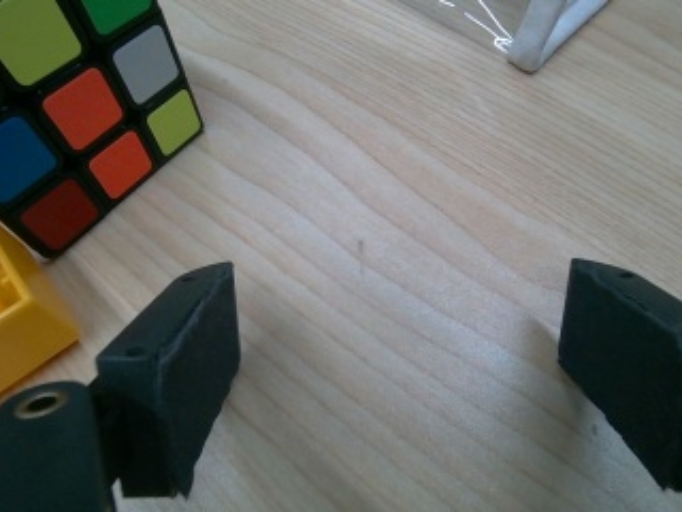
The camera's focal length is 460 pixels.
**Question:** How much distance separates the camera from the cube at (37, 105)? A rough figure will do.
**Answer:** Roughly 0.10 m

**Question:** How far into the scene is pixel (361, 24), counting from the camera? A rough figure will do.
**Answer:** Roughly 0.16 m

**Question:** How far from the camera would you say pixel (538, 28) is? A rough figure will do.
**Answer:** Roughly 0.14 m

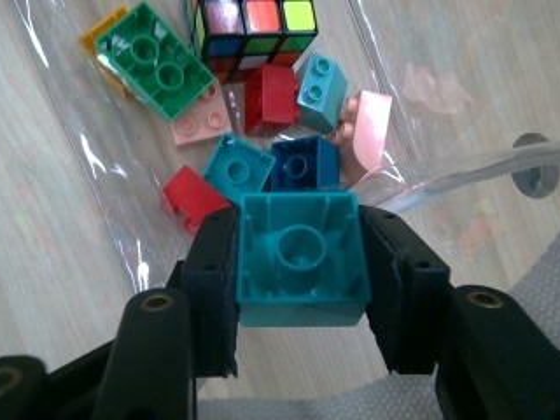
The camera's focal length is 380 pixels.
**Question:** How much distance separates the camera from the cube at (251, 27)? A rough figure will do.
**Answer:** Roughly 0.17 m

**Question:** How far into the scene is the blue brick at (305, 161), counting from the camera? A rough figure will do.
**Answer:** Roughly 0.21 m

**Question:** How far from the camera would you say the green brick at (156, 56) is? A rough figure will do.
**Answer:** Roughly 0.18 m

